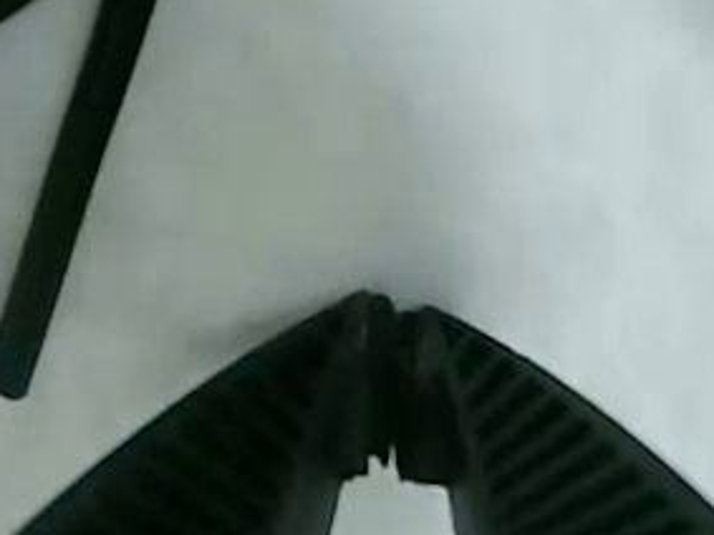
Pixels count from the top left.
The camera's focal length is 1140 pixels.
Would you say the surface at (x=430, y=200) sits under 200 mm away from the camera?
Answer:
Yep.
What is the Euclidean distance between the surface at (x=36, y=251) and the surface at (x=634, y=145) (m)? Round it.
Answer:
About 0.06 m.
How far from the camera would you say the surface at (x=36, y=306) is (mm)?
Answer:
About 124 mm.
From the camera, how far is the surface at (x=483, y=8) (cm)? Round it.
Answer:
About 11 cm.
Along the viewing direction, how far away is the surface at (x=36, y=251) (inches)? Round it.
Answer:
About 5 in.
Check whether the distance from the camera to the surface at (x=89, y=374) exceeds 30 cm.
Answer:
Nope.
